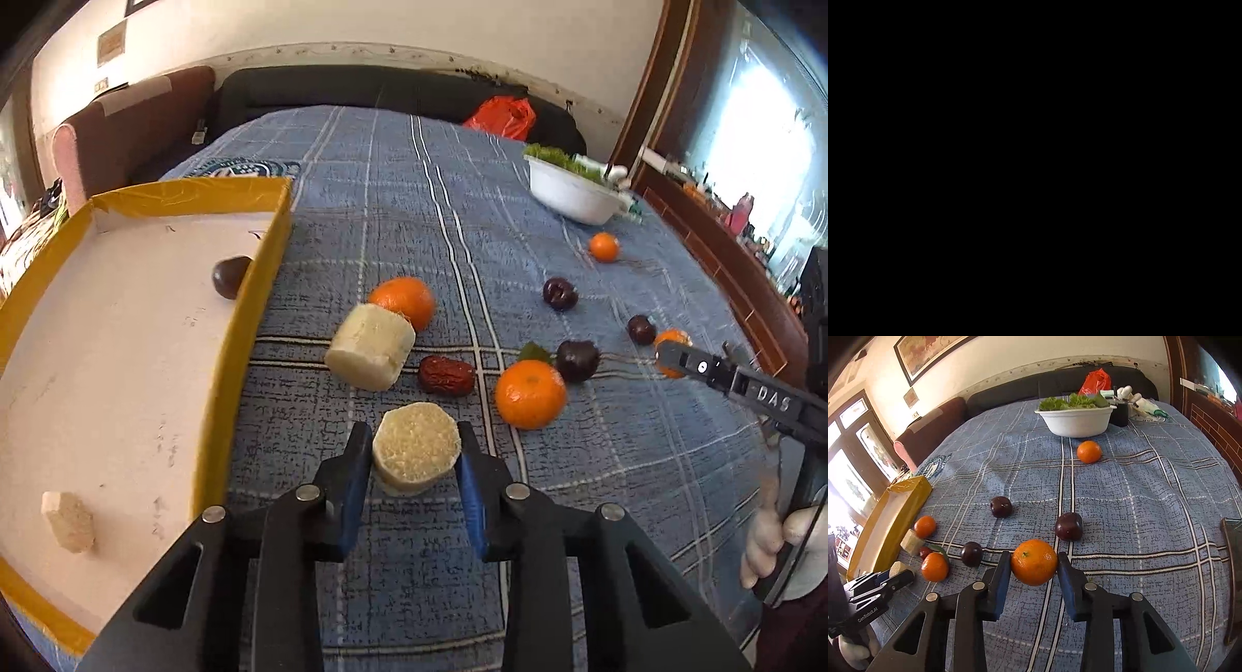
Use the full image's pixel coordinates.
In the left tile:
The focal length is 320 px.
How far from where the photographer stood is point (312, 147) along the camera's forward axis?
1.205 ft

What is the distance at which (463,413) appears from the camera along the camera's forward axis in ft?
0.527

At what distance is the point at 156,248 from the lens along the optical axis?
187 millimetres

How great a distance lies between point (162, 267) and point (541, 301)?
0.293 metres

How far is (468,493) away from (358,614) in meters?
0.073

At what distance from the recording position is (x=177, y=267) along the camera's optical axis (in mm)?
181

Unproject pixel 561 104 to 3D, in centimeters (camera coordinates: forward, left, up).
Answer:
(118.0, -79.4, 129.6)

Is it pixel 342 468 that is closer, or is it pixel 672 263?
pixel 342 468

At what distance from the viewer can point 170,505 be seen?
97mm

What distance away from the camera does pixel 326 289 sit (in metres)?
0.198

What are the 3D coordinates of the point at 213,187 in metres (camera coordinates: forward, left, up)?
(0.205, 0.168, 0.135)

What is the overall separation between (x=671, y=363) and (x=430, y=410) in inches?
6.53

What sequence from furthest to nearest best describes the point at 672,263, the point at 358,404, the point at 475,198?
the point at 672,263 > the point at 475,198 > the point at 358,404

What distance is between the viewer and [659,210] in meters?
0.936

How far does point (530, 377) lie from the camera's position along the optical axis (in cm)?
14.7

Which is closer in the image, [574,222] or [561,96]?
[574,222]

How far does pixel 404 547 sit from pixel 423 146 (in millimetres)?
512
